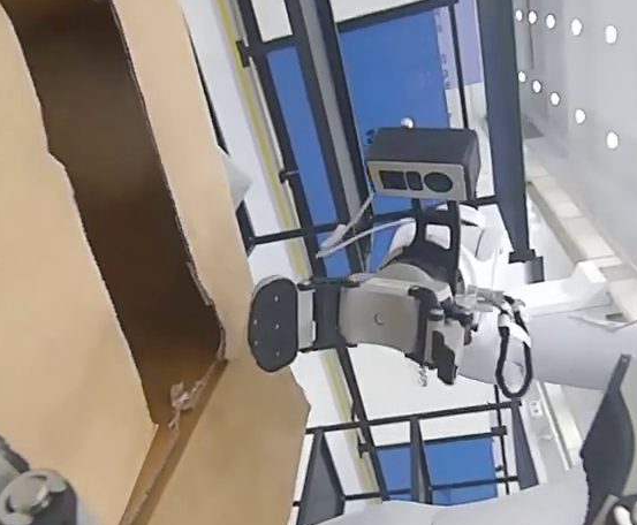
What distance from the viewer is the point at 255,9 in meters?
3.046

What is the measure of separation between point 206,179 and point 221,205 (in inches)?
1.04

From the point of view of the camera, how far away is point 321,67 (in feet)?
3.707

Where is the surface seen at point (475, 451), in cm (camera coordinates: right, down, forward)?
(108.0, 129.9, 362.6)

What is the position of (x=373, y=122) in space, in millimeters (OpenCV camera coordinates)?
(309, -769, 3172)

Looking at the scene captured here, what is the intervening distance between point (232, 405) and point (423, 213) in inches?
7.50

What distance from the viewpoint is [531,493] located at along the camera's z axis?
20.11 inches

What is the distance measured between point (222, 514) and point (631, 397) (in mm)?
262

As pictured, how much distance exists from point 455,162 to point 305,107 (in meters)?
2.996

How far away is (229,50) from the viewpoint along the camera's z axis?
118.30 inches

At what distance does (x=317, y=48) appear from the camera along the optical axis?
1107 mm

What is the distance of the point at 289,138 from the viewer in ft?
10.799

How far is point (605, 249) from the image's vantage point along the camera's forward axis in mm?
5457

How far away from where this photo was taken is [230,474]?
33.1 centimetres

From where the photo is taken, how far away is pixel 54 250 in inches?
8.79

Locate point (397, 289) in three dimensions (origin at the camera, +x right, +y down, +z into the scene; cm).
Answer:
(5.0, 1.7, 34.9)
